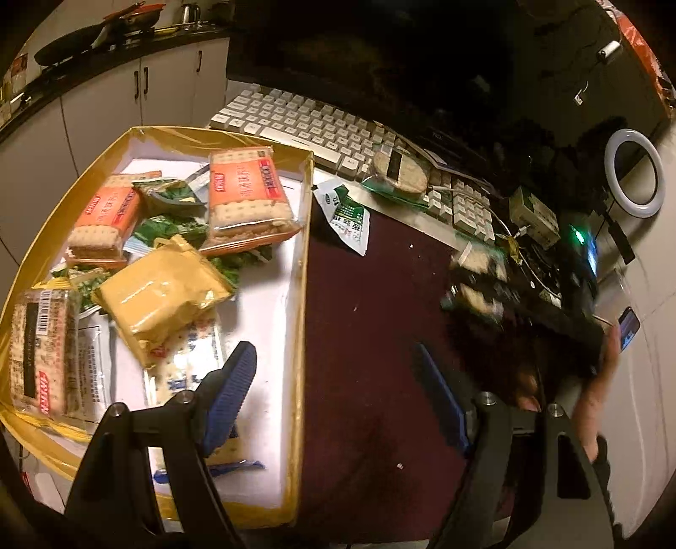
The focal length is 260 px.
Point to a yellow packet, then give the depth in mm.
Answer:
(165, 296), 114 mm

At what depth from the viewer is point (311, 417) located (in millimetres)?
151

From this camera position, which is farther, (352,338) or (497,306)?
(497,306)

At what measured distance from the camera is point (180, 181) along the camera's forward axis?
18.1 cm

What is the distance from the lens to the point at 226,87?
3.791 feet

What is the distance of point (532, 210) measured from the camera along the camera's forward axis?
0.322 metres

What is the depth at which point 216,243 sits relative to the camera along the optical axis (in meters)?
0.151

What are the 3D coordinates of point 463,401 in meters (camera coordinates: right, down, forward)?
(0.042, 0.040, 0.071)

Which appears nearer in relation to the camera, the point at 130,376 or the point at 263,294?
the point at 130,376

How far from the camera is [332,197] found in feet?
0.748

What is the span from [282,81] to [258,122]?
106 millimetres

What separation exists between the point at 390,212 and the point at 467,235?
118 mm

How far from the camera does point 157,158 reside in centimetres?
22.2

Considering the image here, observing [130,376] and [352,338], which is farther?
[352,338]

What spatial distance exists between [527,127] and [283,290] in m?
0.421

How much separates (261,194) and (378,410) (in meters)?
0.174

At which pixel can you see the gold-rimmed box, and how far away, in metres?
(302,296), 0.151 metres

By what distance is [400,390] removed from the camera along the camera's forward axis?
180mm

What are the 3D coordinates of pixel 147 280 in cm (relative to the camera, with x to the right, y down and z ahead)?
(-10.2, 0.1, 11.4)
